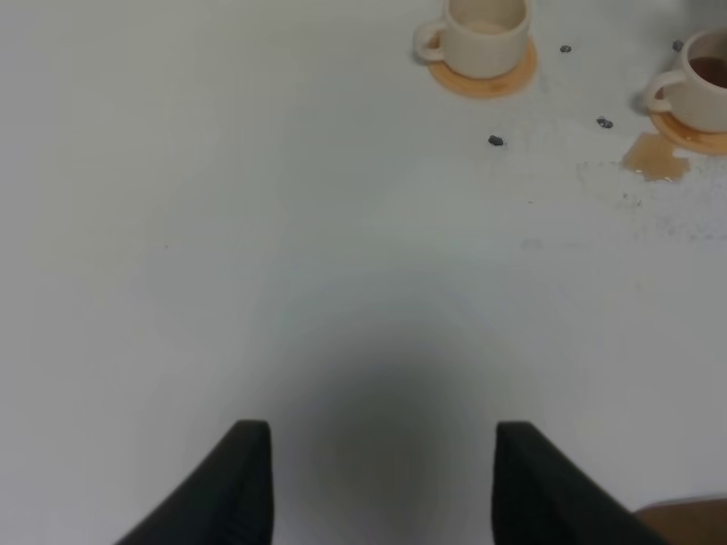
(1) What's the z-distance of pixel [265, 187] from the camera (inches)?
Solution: Roughly 16.5in from the viewpoint.
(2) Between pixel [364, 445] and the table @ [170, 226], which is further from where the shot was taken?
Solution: Looks like the table @ [170, 226].
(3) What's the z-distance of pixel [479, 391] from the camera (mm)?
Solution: Estimated at 353mm.
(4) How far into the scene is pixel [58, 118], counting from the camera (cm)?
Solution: I'd say 44.8cm.
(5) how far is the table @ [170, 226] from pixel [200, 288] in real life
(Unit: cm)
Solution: roughly 4.8cm
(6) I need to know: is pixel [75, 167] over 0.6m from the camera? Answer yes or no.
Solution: no
